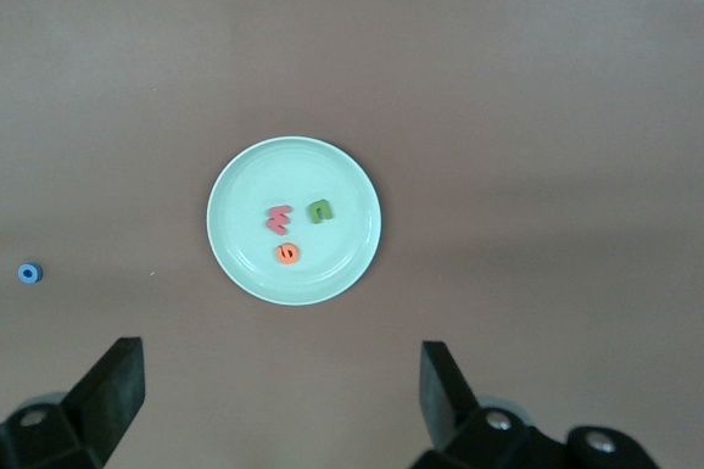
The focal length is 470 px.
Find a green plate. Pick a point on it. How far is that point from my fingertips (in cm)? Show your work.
Where the fingertips would meet: pixel (286, 351), depth ≈ 16.4 cm
Green plate: pixel (339, 263), depth ≈ 55.7 cm
Ahead = object depth − fingertip depth = 55.7 − 16.4 = 39.3 cm
Right of the fingertips ≈ 3.7 cm
Down from the fingertips ≈ 3.9 cm
Total distance = √(ahead² + right² + down²) = √(39.3² + 3.7² + 3.9²) = 39.7 cm
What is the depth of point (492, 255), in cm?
55.7
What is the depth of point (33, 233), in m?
0.576
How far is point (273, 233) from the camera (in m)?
0.556
